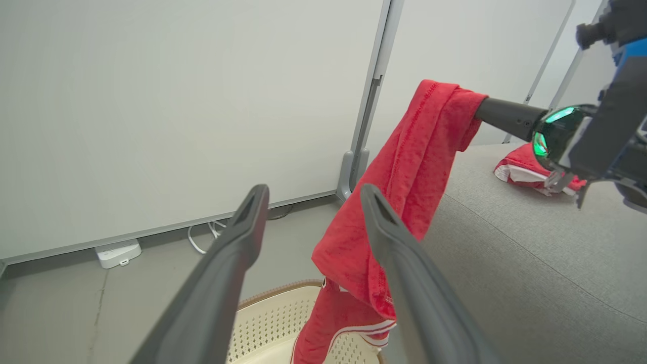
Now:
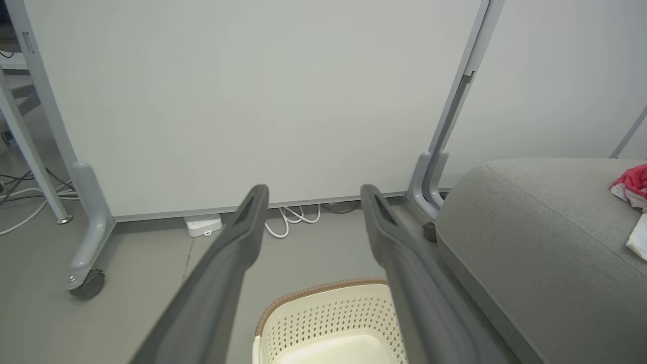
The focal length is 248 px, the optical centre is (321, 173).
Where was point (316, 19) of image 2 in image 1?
[220, 26]
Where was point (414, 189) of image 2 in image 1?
[343, 187]
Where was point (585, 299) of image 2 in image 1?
[478, 270]
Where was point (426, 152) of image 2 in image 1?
[349, 152]
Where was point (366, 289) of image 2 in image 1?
[300, 293]
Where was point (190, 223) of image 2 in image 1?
[101, 254]
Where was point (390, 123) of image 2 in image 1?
[311, 126]
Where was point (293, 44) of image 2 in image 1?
[197, 52]
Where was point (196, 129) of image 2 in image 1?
[93, 149]
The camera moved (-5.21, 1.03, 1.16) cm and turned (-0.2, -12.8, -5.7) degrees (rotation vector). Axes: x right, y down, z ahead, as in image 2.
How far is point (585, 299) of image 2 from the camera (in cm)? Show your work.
In image 1: (478, 270)
Lens distortion: too large to triangulate
Estimated depth: about 35.0 cm
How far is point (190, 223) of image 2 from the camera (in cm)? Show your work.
In image 1: (101, 254)
Lens distortion: too large to triangulate
Estimated depth: about 70.8 cm
